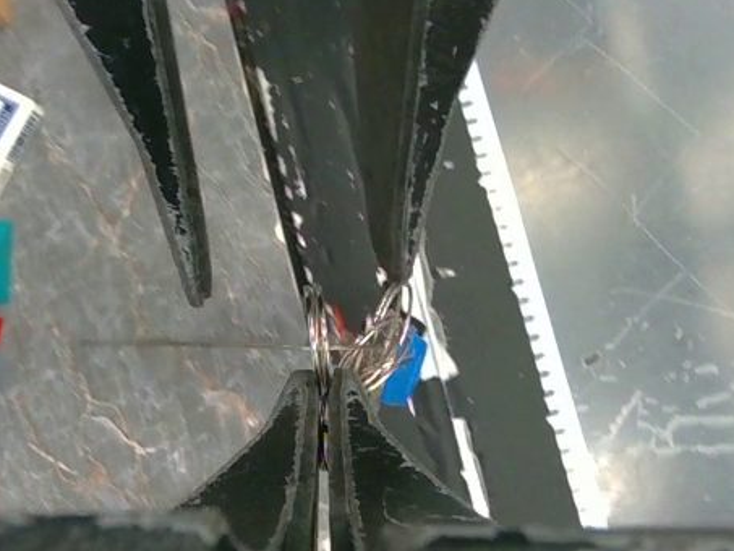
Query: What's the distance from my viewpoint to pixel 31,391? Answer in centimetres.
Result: 38.9 centimetres
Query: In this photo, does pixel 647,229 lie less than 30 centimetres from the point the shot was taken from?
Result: nope
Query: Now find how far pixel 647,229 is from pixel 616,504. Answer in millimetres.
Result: 156 millimetres
